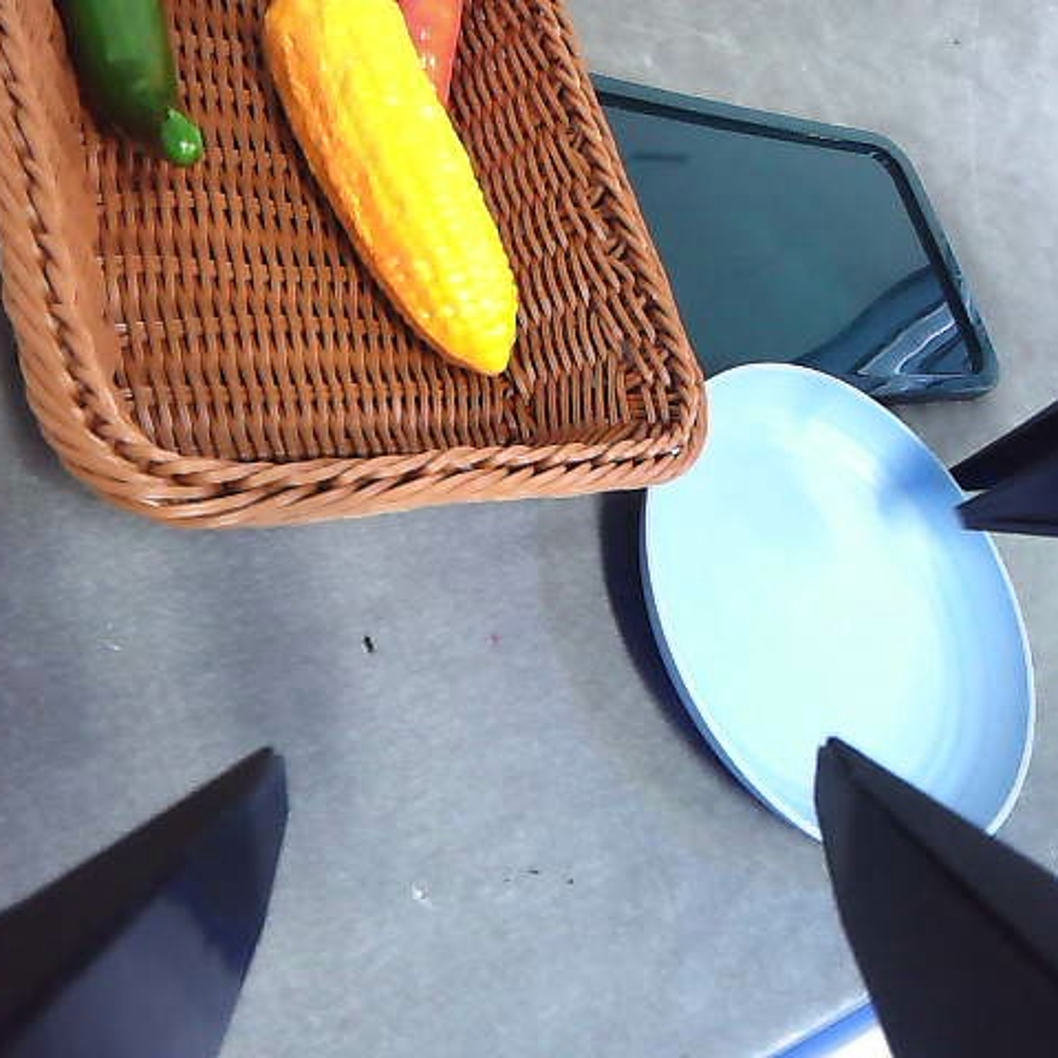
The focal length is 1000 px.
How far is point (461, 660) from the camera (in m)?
0.317
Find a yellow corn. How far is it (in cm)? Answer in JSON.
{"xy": [395, 177], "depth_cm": 30.7}
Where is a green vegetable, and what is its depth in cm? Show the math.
Location: (128, 67)
Endpoints: (88, 94), (175, 67)
Size in the image = sqrt((175 - 88)^2 + (94 - 67)^2) = 91 px
Actual size ≈ 2.6 cm
Distance from the camera = focal length * actual size / size in the image = 1000 * 2.6 / 91 = 28.6 cm
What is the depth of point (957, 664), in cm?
44.3
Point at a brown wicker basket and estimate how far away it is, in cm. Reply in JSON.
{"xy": [56, 333], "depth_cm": 21.9}
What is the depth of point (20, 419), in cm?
27.3
